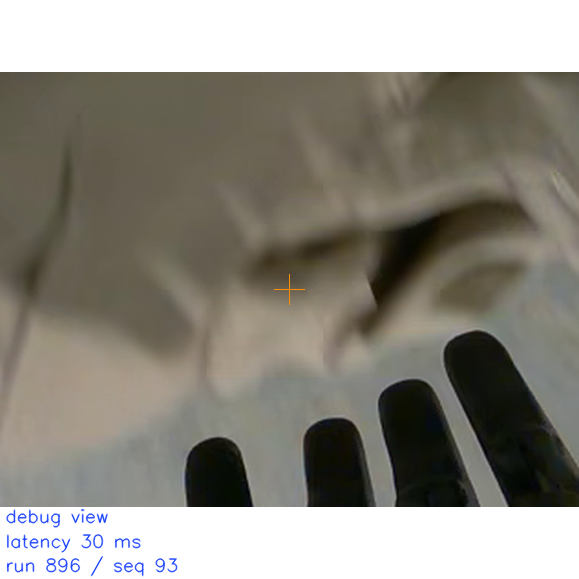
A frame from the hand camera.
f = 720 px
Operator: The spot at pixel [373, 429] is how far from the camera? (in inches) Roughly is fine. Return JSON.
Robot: {"value_in": 20}
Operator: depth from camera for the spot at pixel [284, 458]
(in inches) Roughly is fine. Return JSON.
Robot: {"value_in": 21}
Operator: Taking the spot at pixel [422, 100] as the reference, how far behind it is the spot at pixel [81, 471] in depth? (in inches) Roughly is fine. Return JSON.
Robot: {"value_in": 13}
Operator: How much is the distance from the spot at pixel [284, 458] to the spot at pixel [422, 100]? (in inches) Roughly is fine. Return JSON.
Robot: {"value_in": 14}
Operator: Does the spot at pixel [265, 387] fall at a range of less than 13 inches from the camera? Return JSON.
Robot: {"value": false}
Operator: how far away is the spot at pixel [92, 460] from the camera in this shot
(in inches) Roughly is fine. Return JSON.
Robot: {"value_in": 21}
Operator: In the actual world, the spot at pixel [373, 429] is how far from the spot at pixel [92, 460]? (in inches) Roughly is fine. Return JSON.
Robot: {"value_in": 8}
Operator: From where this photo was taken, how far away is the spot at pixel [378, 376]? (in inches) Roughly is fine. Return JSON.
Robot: {"value_in": 21}
